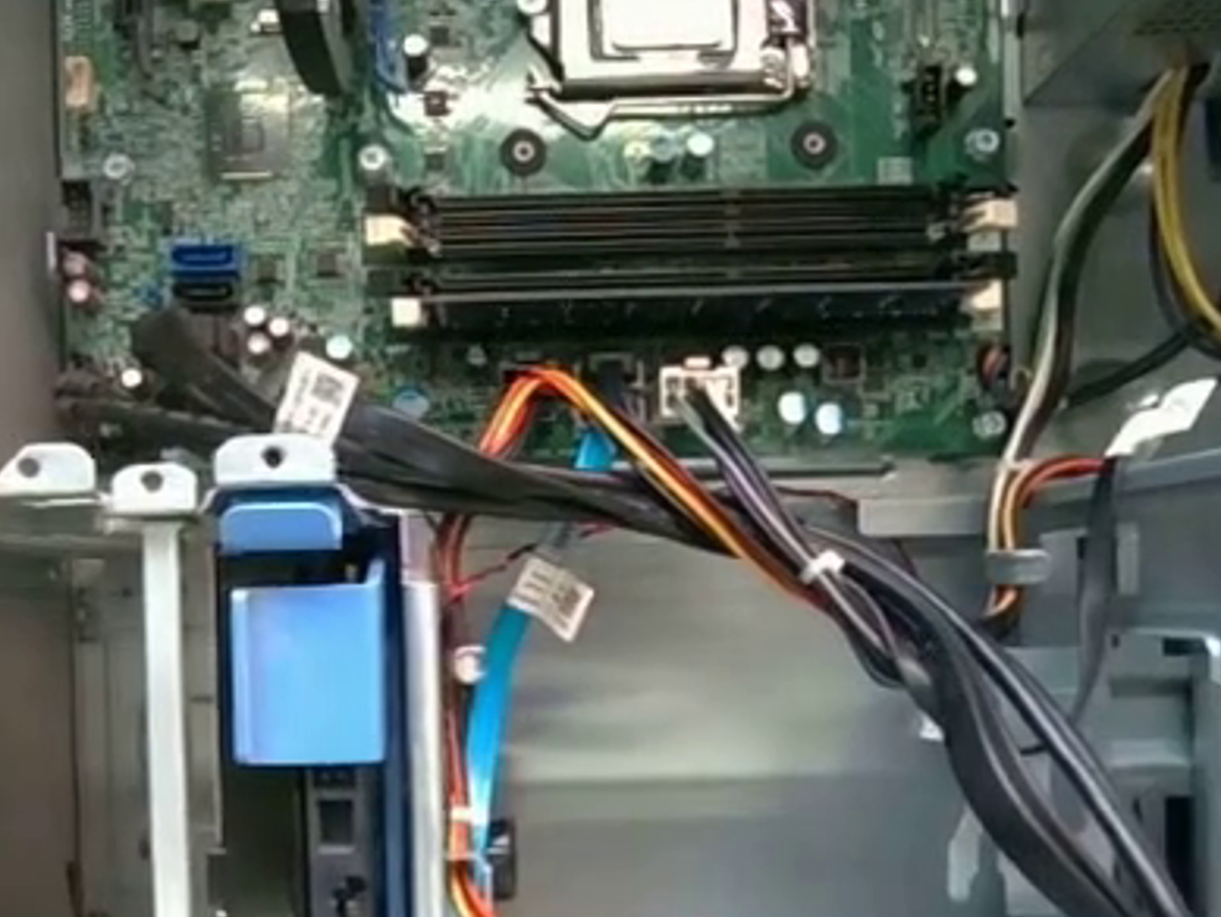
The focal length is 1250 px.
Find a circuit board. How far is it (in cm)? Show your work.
Location: (199, 146)
Edges: (64, 158), (1002, 158)
Apparent size = 1002 − 64 = 938 px
True size ≈ 24.4 cm
Depth = focal length × true size / apparent size = 1250 × 24.4 / 938 = 32.5 cm
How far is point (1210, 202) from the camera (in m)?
0.330
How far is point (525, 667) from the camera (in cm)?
34.1
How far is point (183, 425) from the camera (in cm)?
26.9
